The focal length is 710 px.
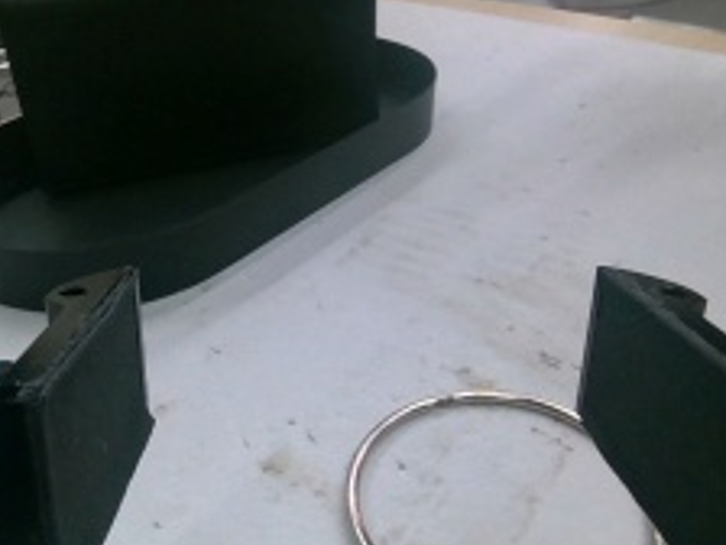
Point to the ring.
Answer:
(497, 494)

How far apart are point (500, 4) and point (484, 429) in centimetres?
57.4

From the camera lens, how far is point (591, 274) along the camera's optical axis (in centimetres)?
30.2

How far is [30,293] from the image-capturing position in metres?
0.270

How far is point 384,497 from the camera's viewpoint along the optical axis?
20.7 cm

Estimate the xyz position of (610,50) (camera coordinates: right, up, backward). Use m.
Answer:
(0.180, 0.162, -0.540)

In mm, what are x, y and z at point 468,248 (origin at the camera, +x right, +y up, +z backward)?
(46, 10, -318)

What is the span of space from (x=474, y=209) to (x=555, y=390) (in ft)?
0.409

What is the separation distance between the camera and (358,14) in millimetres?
380

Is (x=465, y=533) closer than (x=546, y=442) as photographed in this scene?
Yes

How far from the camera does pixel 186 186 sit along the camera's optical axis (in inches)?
14.27

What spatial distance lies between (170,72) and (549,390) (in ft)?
0.781

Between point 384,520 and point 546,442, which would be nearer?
point 384,520

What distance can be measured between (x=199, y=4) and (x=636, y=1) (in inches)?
120.13

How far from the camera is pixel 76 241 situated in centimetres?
31.8

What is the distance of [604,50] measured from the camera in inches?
21.26

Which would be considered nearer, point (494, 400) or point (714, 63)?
point (494, 400)

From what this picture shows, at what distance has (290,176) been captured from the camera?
315 millimetres
